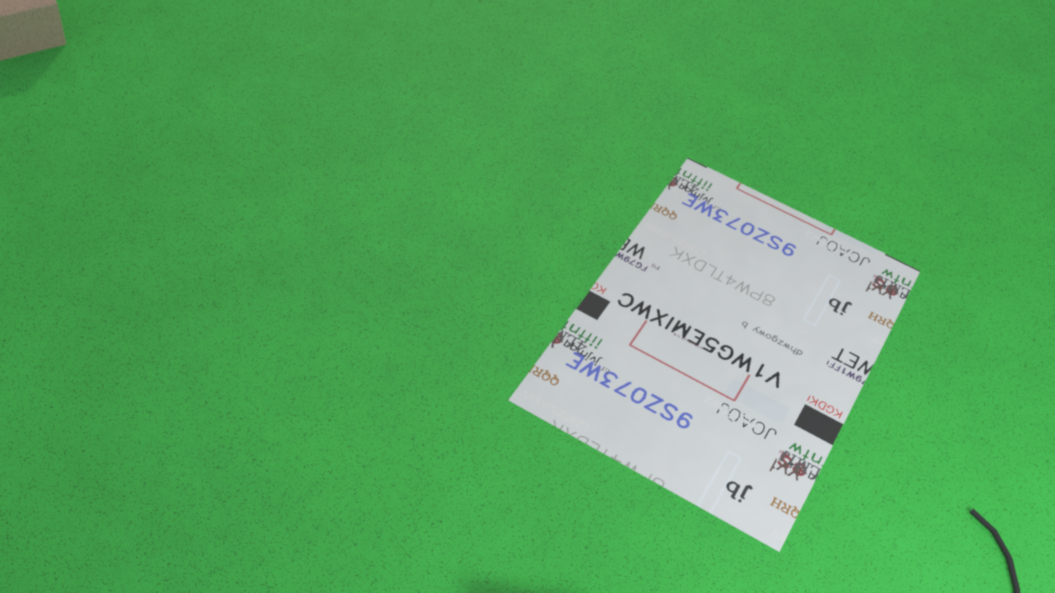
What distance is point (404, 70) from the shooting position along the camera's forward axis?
1.068 metres

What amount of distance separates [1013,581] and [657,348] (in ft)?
0.943

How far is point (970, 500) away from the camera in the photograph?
0.864 metres

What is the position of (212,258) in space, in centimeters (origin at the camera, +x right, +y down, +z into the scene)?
(-23.3, -2.8, 91.6)

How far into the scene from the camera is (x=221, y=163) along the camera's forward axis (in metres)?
0.975

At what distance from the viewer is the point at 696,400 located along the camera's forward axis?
0.888m

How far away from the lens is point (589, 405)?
87.4cm

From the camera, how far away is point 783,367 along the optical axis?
36.07 inches

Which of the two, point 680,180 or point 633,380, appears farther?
point 680,180

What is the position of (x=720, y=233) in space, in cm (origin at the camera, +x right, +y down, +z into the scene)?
(15.5, -5.1, 99.3)

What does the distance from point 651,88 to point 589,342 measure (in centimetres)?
29.1

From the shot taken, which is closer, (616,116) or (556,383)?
(556,383)

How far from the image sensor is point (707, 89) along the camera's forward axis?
1.100 meters

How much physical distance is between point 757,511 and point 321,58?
0.533m

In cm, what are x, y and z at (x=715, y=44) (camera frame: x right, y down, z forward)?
(17.3, -23.3, 114.1)

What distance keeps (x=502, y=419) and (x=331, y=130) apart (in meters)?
0.305

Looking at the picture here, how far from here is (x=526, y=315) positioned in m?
0.918

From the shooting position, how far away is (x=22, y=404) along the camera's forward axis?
82.0 cm

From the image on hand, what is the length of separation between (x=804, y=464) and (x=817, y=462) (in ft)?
0.034

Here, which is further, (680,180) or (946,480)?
(680,180)

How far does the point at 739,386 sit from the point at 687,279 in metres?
0.102
